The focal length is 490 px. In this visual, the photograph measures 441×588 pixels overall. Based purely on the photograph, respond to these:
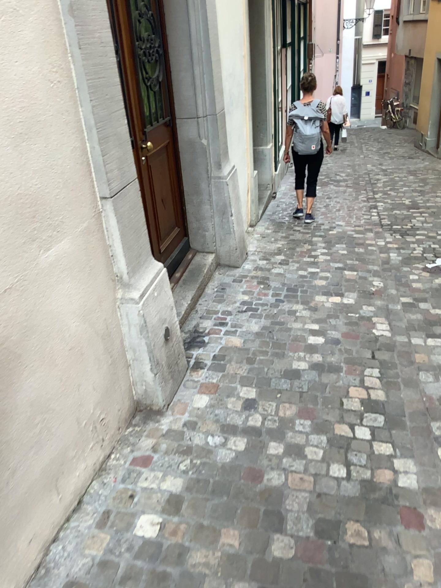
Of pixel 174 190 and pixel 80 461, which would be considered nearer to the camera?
pixel 80 461

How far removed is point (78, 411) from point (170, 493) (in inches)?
19.4

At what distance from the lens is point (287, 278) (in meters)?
4.00

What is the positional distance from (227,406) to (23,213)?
4.70 ft

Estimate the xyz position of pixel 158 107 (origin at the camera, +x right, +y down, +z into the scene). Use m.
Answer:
(-0.44, -1.29, 3.49)

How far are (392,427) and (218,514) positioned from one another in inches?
37.2

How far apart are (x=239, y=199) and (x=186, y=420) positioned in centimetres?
262

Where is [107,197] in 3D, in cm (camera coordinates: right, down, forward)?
(-47, -38, 203)

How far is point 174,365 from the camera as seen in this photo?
254 cm

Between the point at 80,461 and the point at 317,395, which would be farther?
the point at 317,395

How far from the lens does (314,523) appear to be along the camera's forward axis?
1.79 meters

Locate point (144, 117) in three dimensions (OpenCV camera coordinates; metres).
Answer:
(-0.52, -1.18, 3.36)

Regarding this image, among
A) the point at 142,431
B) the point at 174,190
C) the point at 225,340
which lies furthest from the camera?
the point at 174,190

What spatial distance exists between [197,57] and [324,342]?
2220 mm

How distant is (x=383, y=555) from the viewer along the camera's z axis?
1.67 meters

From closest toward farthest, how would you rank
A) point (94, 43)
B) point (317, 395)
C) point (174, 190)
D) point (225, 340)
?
point (94, 43)
point (317, 395)
point (225, 340)
point (174, 190)

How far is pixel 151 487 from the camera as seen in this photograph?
197 centimetres

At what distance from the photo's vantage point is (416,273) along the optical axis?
4105mm

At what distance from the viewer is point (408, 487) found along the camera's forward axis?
194cm

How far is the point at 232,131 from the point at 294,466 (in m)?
3.23

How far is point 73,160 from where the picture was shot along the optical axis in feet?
5.89

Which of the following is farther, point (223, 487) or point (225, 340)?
point (225, 340)

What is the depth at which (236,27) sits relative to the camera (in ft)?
14.4
